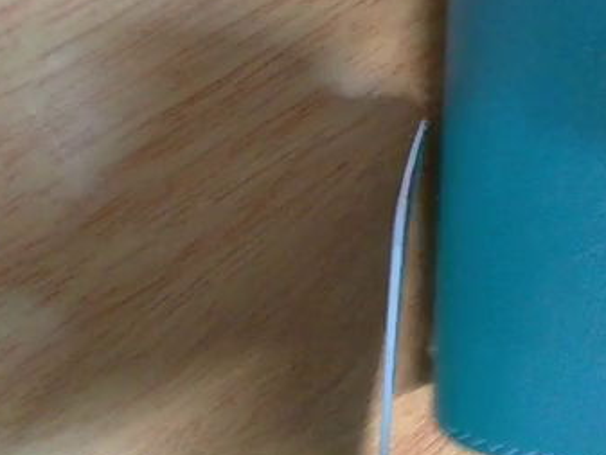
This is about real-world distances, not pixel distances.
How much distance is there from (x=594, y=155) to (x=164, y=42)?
0.054m

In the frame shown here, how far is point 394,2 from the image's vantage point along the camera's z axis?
9.9 cm

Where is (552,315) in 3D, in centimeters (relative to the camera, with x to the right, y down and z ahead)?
(3.6, 1.3, 9.9)

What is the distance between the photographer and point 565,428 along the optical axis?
0.106 metres

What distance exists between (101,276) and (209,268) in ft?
0.049

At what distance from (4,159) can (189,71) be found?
0.076 feet

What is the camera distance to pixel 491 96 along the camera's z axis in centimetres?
9.0

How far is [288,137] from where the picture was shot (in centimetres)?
9.8

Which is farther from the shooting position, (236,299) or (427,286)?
(427,286)

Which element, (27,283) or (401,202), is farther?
(401,202)

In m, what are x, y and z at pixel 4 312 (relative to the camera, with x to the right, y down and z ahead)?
(-0.035, 0.010, 0.086)

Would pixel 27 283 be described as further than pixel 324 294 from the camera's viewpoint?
No

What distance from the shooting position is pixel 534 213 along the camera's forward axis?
0.307 feet

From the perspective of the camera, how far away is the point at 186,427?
0.108 metres

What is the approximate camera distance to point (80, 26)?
79 millimetres

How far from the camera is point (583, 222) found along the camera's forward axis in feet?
0.300

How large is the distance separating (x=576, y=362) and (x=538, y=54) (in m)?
0.046

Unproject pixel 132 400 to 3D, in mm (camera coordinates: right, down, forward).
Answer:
(-24, 24, 101)

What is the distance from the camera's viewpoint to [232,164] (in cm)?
9.5

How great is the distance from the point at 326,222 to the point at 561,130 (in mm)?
37

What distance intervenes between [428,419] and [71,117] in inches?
3.76
